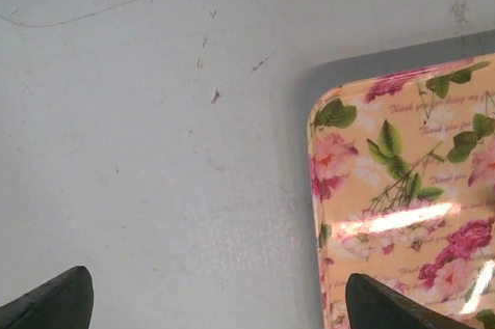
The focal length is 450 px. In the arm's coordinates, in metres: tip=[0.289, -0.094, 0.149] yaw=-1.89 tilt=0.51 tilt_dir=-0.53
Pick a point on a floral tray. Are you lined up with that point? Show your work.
Floral tray: pixel (450, 142)
Where the gripper would land: (190, 173)
Error right in the image: about 0.168 m
Error up in the image: about 0.017 m
Image right, in the arm's axes = (cos(yaw), sin(yaw)) = (cos(-1.89), sin(-1.89)) = (-0.314, -0.949)
Image up, in the arm's axes = (-sin(yaw), cos(yaw)) = (0.949, -0.314)
Move = error right * image right + error up * image up = 0.168 * (-0.314, -0.949) + 0.017 * (0.949, -0.314) = (-0.037, -0.165) m
New position = tip + move = (0.289, -0.094) + (-0.037, -0.165) = (0.252, -0.259) m
Distance to move = sqrt((-0.037)^2 + (-0.165)^2) = 0.169 m
Lined up (within 0.02 m)? 0.169 >= 0.02, so no
